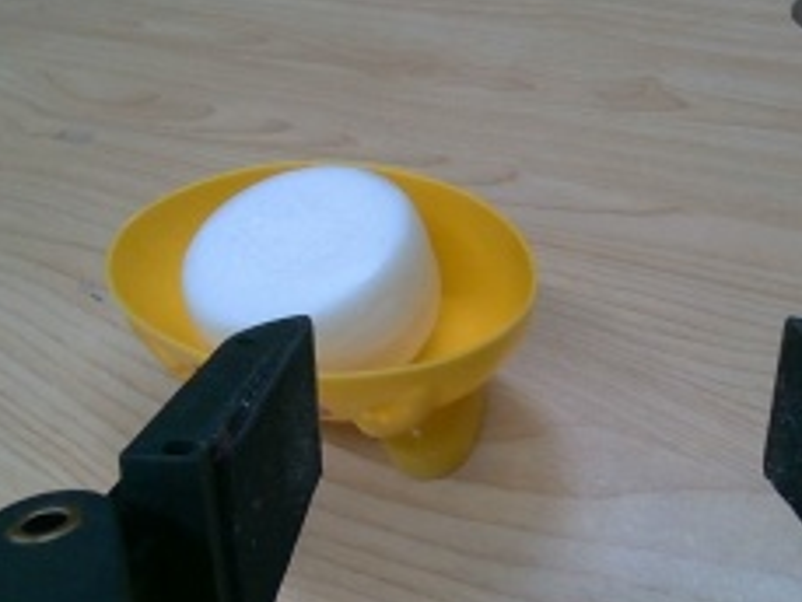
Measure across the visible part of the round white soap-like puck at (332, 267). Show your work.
Physical size ≈ 6.5 cm
Opposite edges: (183, 267), (436, 267)
Apparent size = 436 - 183 = 253 px
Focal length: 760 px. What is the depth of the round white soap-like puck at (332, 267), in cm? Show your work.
Distance = focal length × physical size / apparent size = 760 × 6.5 / 253 = 19.5 cm
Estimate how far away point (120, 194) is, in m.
0.33
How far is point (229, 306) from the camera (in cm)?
18.4
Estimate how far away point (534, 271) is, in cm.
18.3
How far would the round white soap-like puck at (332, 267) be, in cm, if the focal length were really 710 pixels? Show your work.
Distance = focal length × physical size / apparent size = 710 × 6.5 / 253 = 18.2 cm
